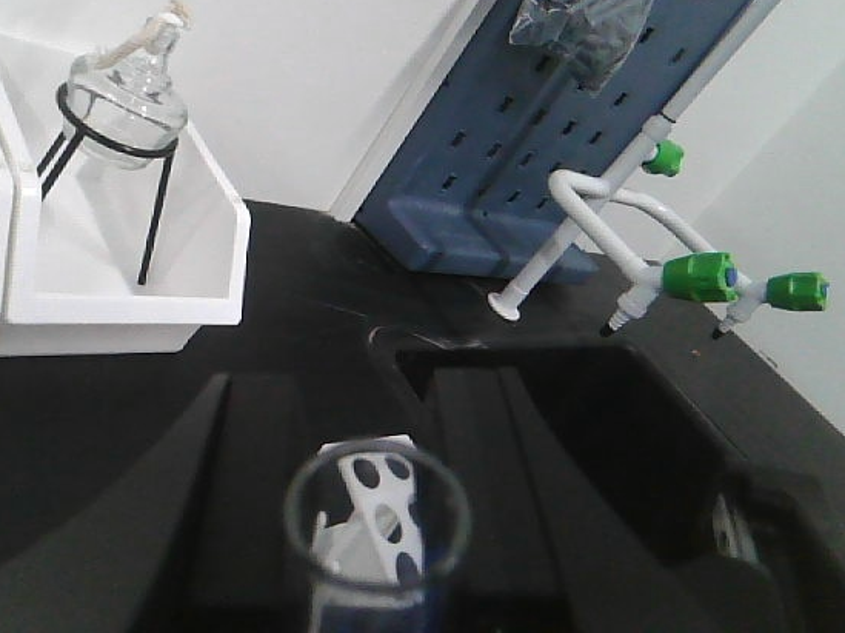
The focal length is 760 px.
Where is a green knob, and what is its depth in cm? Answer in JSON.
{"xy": [699, 277], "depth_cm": 63.1}
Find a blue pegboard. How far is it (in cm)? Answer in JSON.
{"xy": [460, 202], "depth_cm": 94.6}
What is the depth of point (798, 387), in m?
1.338
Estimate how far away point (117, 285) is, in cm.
57.2
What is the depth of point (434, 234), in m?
0.856
